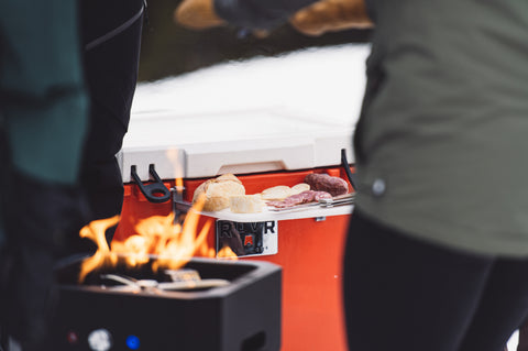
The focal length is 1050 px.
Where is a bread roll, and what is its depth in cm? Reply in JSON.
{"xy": [219, 192], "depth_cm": 237.2}
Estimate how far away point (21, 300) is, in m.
1.57
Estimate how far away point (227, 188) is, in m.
2.40
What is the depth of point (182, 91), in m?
2.86
